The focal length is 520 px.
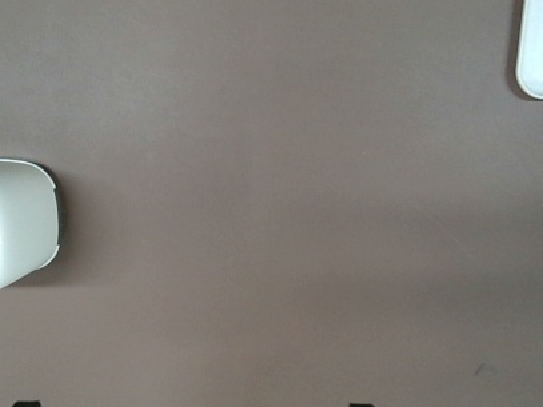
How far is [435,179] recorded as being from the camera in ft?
2.111

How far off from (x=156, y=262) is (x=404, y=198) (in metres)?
0.316

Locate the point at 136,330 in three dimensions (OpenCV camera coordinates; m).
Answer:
(-0.175, 0.165, 0.650)

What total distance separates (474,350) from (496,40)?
1.236 feet

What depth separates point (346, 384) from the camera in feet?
2.204

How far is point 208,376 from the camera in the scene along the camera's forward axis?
0.662 metres

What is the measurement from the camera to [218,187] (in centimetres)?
63.2

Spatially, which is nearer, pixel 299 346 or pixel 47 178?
pixel 47 178

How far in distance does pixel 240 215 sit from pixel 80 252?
8.21 inches

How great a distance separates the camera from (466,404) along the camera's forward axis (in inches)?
26.86

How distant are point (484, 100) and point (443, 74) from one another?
0.059 metres

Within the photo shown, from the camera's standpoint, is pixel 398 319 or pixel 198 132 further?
pixel 398 319

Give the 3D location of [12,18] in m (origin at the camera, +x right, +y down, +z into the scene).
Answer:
(-0.305, -0.218, 0.597)

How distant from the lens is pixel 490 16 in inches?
24.51

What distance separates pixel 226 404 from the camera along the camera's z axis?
668mm

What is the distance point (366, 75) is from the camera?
0.624 metres

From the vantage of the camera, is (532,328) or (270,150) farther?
(532,328)

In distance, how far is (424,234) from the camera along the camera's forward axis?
2.136 feet

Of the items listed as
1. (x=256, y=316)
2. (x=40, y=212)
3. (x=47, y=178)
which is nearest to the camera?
(x=40, y=212)

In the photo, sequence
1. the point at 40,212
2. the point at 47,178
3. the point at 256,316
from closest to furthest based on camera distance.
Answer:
the point at 40,212 → the point at 47,178 → the point at 256,316

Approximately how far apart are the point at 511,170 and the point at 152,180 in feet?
1.417

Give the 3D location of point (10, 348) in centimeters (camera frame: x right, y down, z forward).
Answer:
(-34.7, 19.3, 64.6)

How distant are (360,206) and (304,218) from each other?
69 mm
